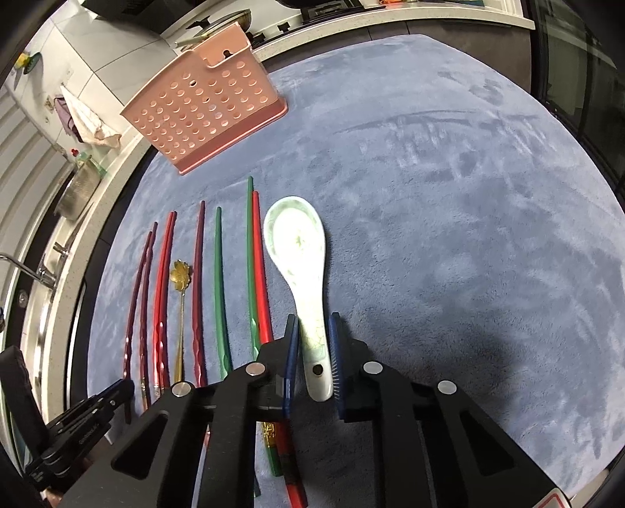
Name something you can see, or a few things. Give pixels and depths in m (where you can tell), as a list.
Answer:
- white ceramic spoon [299,250]: 0.148 m
- sink tap [24,270]

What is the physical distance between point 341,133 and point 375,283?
0.493ft

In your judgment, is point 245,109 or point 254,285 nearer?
point 254,285

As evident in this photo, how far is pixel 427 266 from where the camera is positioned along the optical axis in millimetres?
121

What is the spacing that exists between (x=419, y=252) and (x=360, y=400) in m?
0.088

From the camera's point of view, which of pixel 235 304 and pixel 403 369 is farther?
pixel 235 304

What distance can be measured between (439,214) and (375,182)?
5.1 centimetres

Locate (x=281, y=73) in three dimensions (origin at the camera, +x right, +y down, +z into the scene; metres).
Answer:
(-0.066, -0.387, 0.380)

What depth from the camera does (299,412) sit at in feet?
0.370

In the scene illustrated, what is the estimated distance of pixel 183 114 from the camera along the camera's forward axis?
0.746ft

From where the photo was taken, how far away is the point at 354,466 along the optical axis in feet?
0.289

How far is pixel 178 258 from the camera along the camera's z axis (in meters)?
0.218

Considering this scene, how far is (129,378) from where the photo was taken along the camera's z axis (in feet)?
0.586

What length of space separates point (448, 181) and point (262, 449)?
0.206m

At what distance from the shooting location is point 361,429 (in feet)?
0.319

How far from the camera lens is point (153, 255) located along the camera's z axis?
245mm

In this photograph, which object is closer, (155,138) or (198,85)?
(198,85)

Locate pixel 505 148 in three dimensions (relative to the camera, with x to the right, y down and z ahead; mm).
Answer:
(149, -89, 128)
